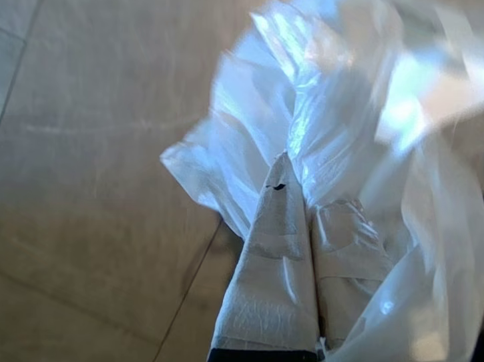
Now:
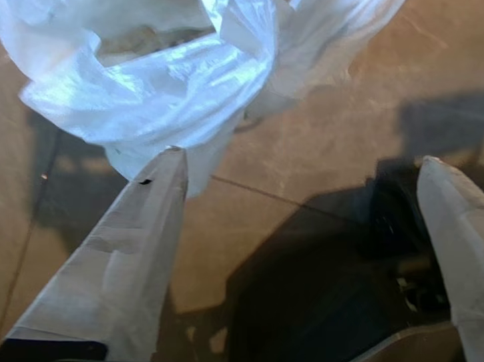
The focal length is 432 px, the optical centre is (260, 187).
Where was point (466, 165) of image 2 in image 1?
out of view
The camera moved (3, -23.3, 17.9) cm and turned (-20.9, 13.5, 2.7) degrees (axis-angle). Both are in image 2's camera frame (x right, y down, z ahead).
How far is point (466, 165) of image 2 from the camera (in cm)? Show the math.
In image 1: out of view, so can't triangulate
Depth by eye ~ 59.5 cm
